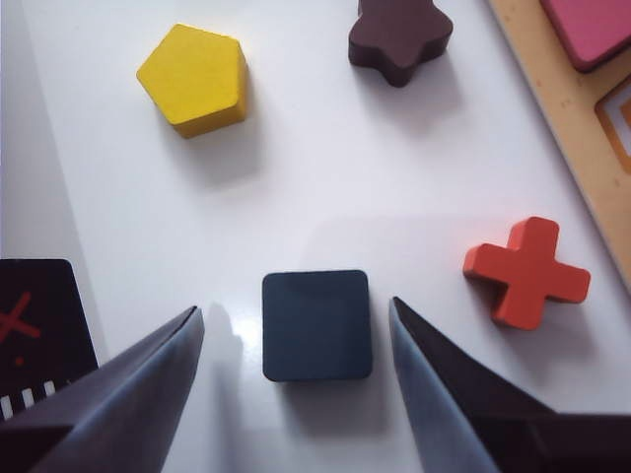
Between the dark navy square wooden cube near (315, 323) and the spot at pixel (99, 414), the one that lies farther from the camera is the dark navy square wooden cube near (315, 323).
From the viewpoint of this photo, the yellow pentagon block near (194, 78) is 14.7 cm away.
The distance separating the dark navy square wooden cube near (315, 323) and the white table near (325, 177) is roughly 5.1 cm.
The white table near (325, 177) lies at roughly 15.5 cm from the camera.
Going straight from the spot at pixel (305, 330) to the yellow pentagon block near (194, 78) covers 8.9 cm.
